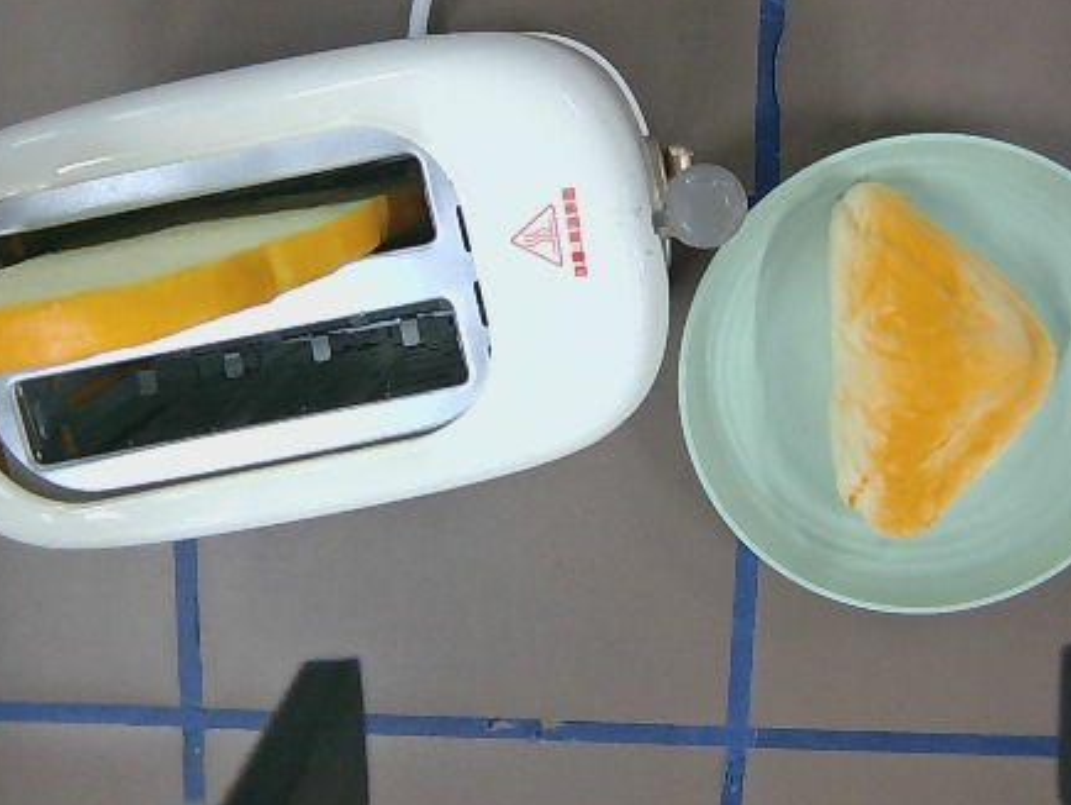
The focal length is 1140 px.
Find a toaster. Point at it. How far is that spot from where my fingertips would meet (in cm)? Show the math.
Where the fingertips would meet: at (705, 683), depth ≈ 16.0 cm
Toaster: at (479, 349), depth ≈ 32.4 cm
Forward = object depth − fingertip depth = 32.4 − 16.0 = 16.4 cm
Right of the fingertips ≈ -5.3 cm
Down from the fingertips ≈ -3.3 cm
Straight-line distance = √(forward² + right² + down²) = √(16.4² + (-5.3)² + (-3.3)²) = 17.5 cm
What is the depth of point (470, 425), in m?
0.323
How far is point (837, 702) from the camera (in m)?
0.504
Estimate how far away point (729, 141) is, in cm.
46.5
